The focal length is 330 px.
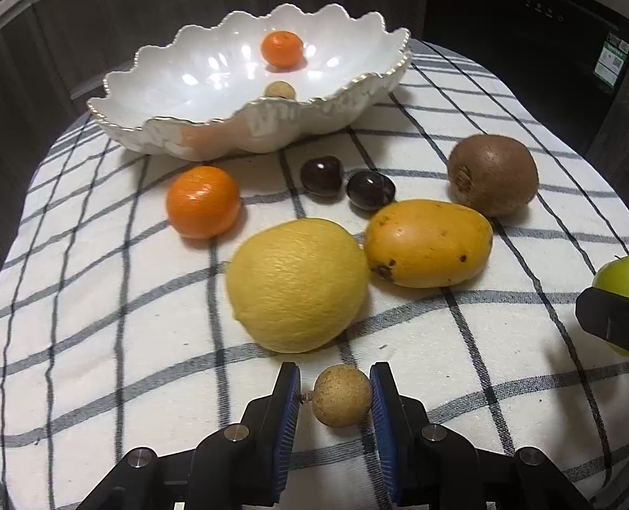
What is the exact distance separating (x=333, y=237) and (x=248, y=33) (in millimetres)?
349

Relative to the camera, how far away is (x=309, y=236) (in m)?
0.125

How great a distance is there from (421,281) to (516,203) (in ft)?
0.287

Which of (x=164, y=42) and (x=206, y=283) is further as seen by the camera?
(x=164, y=42)

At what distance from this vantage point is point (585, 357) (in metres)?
0.131

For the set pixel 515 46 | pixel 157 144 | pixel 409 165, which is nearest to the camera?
pixel 157 144

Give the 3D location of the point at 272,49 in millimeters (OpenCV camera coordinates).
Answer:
(-48, -222, 300)

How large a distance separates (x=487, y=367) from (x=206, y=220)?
0.552 ft

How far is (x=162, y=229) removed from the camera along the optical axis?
0.674 feet

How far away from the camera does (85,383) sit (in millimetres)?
142

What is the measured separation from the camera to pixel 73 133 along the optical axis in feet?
1.083

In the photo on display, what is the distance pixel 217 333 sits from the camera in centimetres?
15.8

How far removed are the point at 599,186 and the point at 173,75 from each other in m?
0.451

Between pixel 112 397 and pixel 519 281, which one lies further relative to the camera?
pixel 519 281

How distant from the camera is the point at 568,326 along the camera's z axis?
0.472ft

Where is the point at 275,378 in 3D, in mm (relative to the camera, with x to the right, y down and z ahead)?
(-18, 56, 142)

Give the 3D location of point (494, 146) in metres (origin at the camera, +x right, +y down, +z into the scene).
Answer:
(0.106, -0.069, 0.168)

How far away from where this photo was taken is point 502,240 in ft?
0.599

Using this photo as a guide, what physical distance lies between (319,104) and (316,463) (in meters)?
0.189

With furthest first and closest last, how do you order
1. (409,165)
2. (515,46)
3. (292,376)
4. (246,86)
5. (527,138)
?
(515,46)
(246,86)
(527,138)
(409,165)
(292,376)

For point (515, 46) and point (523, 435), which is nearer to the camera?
point (523, 435)

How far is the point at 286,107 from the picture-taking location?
6.71 inches
